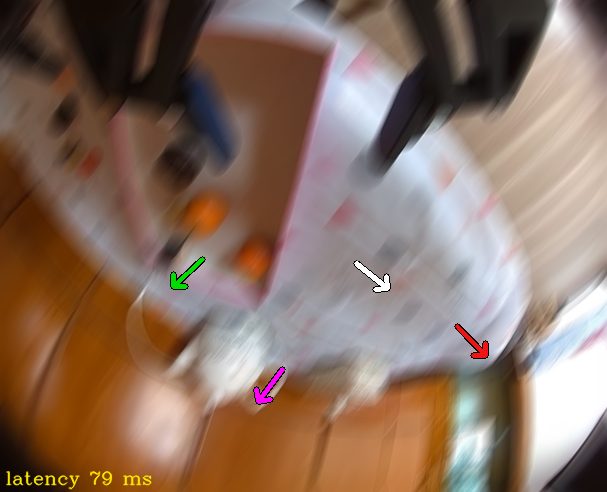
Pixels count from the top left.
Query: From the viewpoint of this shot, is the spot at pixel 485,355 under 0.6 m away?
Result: yes
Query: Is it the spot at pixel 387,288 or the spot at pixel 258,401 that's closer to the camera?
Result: the spot at pixel 387,288
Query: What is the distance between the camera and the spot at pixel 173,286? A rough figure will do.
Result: 0.35 m
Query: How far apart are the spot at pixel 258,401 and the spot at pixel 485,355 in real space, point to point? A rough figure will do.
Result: 0.48 m
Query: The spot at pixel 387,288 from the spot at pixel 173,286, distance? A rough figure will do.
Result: 0.34 m
